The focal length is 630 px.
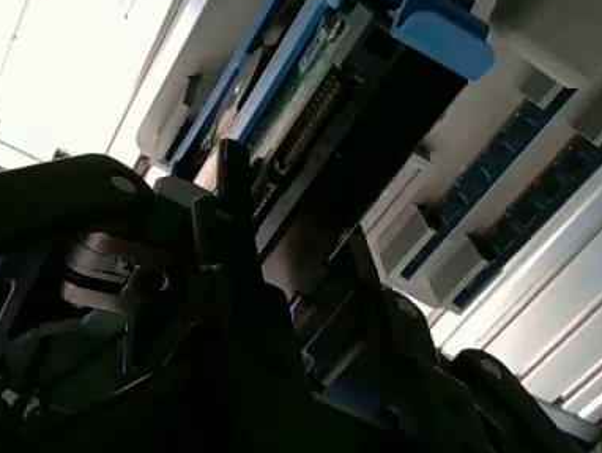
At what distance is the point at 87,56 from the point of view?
0.298 meters

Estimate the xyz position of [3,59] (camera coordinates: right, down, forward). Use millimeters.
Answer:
(-146, -83, 294)

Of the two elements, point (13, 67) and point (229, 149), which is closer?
point (229, 149)

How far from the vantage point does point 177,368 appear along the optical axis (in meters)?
0.087

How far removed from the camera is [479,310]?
15.55 inches

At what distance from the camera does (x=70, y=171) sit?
105 millimetres

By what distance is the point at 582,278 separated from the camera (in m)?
0.389

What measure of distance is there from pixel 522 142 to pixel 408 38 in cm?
20.9

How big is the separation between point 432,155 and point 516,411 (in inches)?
8.97

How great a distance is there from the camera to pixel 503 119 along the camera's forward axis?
326 mm

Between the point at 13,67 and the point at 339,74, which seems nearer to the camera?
the point at 339,74

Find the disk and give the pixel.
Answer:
(331, 48)

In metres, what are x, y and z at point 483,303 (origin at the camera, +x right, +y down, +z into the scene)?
(0.109, 0.047, 0.392)

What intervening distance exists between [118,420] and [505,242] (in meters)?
0.297

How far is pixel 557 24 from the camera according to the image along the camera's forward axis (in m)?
0.163

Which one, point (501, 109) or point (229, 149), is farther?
point (501, 109)

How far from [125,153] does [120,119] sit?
19mm

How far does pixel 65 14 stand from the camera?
28.7 cm
